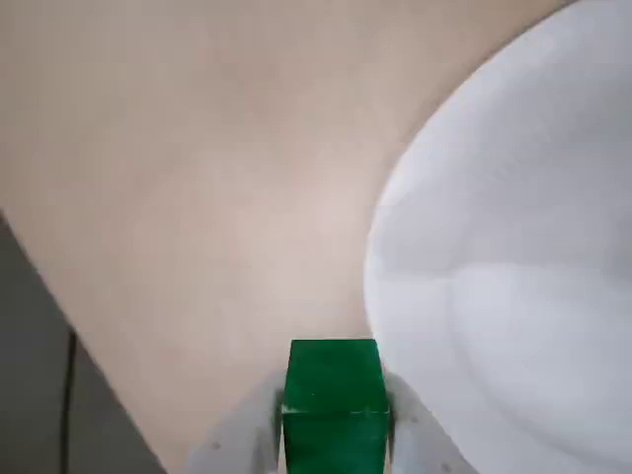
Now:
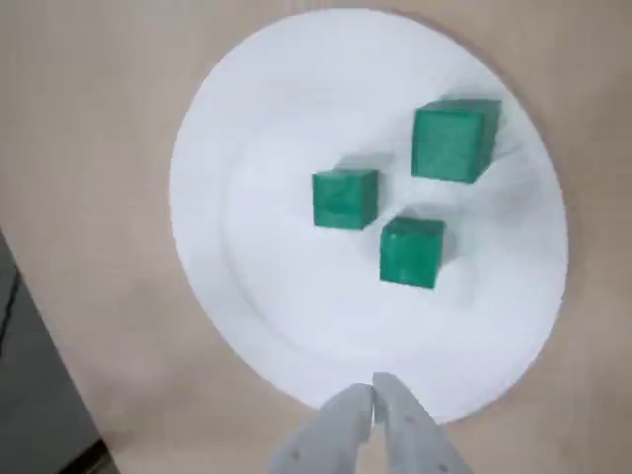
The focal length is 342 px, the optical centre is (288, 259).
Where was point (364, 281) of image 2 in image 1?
out of view
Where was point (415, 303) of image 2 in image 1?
out of view
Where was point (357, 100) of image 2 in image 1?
out of view
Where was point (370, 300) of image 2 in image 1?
out of view
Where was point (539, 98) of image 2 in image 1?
out of view
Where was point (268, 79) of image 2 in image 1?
out of view
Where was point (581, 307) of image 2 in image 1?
out of view
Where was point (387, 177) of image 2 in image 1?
out of view
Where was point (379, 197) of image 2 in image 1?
out of view
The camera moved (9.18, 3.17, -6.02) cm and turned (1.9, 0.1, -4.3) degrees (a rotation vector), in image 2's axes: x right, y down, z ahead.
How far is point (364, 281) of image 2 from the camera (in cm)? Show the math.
In image 1: out of view, so can't triangulate
Depth by eye ≈ 16.1 cm
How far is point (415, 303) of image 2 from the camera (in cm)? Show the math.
In image 1: out of view, so can't triangulate
Depth by eye ≈ 15.3 cm
